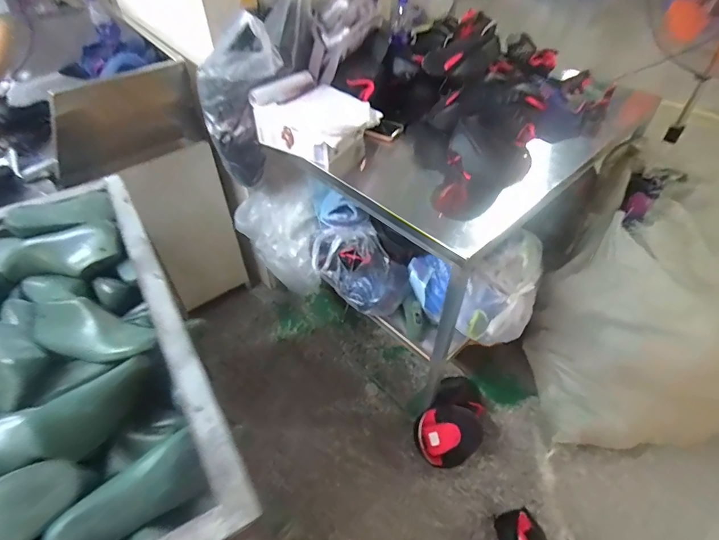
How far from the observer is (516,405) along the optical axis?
1432 mm

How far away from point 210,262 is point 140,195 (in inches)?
16.46

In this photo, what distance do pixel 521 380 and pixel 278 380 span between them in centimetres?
85.2

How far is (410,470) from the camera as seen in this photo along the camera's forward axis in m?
1.259

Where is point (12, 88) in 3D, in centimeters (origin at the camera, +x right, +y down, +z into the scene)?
(-109.7, -57.2, 133.0)

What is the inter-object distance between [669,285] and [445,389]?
0.701 metres

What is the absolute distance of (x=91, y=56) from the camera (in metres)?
1.252

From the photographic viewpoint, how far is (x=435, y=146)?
1.177 m

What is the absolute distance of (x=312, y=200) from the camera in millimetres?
1324

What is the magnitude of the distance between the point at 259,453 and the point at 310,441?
157mm

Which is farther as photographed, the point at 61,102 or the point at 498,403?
the point at 498,403

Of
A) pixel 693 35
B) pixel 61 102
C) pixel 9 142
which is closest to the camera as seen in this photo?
pixel 61 102

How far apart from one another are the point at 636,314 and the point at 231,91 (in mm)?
1217

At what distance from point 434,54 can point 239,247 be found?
0.960m

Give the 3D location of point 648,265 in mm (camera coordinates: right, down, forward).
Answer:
(777, -13, 1133)

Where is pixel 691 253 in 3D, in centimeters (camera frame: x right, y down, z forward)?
(91.6, -4.6, 116.2)

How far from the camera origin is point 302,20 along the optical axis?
1088mm

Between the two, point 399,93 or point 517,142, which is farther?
point 399,93

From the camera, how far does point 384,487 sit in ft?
4.051

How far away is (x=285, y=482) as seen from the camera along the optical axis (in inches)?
48.78

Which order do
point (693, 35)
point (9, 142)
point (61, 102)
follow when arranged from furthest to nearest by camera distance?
point (693, 35)
point (9, 142)
point (61, 102)

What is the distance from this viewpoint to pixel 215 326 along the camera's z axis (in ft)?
5.308
